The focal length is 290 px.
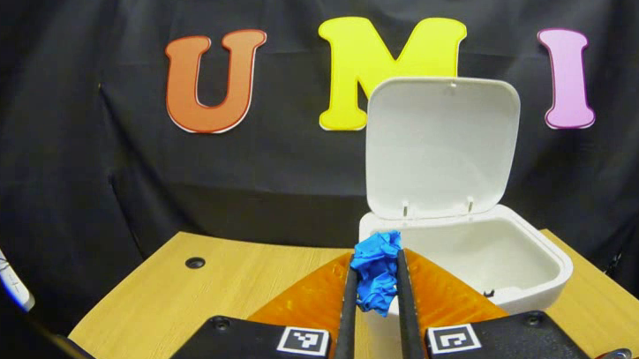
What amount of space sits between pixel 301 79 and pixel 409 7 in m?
0.311

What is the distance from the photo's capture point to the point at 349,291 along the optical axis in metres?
0.115

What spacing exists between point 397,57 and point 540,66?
348 millimetres

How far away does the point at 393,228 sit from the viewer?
32.6 centimetres

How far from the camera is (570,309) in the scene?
33.0 cm

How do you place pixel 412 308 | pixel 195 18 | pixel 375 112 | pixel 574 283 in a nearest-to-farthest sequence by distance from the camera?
pixel 412 308, pixel 375 112, pixel 574 283, pixel 195 18

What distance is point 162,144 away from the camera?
0.678 meters

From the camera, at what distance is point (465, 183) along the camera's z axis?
29.9 cm

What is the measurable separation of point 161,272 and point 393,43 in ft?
2.634

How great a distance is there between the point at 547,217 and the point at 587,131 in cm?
29.1

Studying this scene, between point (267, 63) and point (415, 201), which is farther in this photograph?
point (267, 63)

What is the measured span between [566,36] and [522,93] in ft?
0.748

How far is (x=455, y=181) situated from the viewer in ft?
0.982

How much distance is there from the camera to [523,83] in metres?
0.475

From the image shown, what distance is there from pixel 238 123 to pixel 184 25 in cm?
35.2

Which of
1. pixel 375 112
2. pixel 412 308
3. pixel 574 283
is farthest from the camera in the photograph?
pixel 574 283

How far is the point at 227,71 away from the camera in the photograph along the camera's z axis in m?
0.601

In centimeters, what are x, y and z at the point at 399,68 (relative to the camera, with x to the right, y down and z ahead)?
(16.5, -26.7, 53.9)

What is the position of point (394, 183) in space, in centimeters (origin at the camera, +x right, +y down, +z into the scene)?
(8.4, 0.6, 31.1)

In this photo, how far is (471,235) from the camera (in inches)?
12.79

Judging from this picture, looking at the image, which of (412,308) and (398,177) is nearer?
(412,308)

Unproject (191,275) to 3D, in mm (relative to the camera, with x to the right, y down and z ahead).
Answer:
(-304, 262, 582)

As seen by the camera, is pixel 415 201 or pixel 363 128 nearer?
pixel 415 201
